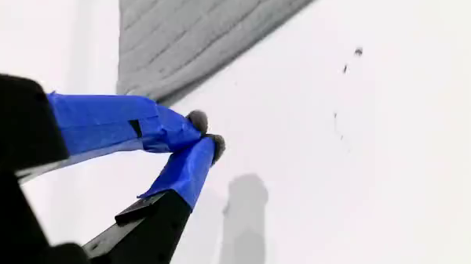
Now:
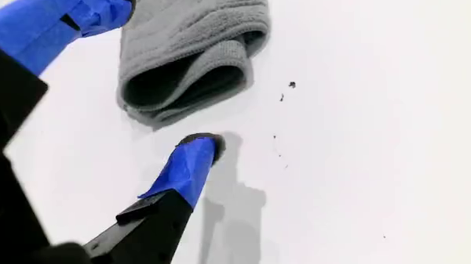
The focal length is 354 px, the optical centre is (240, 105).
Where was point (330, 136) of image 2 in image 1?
[406, 113]
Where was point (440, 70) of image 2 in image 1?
out of view
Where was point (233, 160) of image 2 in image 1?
[288, 141]
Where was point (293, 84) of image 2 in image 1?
[359, 52]
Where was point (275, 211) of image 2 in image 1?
[339, 199]
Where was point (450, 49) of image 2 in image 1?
out of view
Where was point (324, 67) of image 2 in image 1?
[397, 32]
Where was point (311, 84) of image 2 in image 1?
[380, 53]
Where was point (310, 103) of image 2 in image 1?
[380, 74]
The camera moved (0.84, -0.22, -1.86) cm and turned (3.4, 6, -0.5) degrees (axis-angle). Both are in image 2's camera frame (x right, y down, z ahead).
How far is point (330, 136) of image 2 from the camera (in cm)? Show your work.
In image 1: (406, 113)
Lens distortion: small
Corrected for the turn = (406, 113) rotated by (-3.4, -6, 0.5) degrees = (363, 135)
Shift in x = 363 - 330 = 33 px
Pixels from centre = 363 - 240 = 123 px
Depth = (focal length · move right - pixels from centre · move ahead) / shift = (354 · 0.84 - 123 · (-1.86)) / 33 = (297.36 - (-228.78)) / 33 = 526.14 / 33 = 15.9 cm
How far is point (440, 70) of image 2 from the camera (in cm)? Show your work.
In image 1: out of view, so can't triangulate
Depth ≈ 14.7 cm
